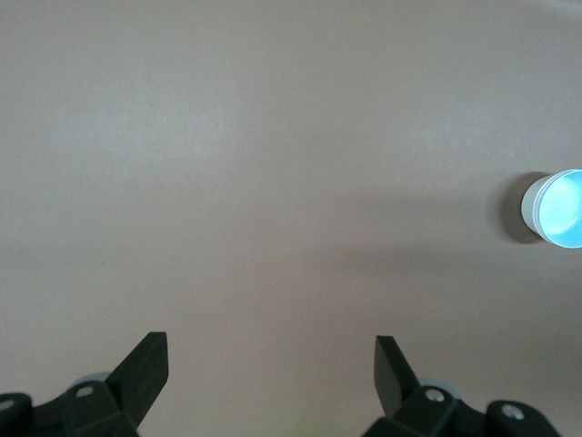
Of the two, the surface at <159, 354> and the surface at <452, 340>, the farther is the surface at <452, 340>.
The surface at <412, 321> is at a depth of 60 centimetres.
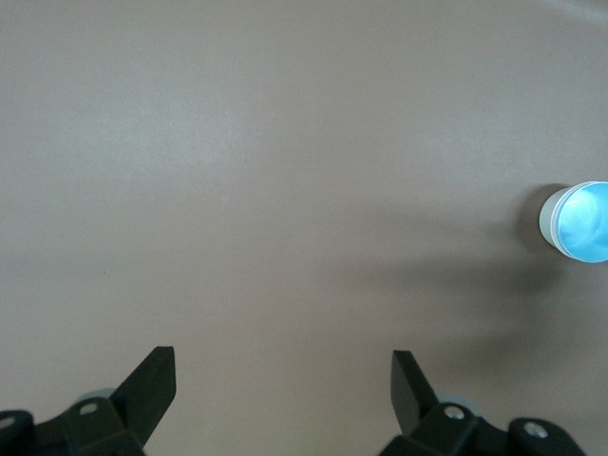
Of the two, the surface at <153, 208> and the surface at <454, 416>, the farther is the surface at <153, 208>.
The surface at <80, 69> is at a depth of 53 centimetres.
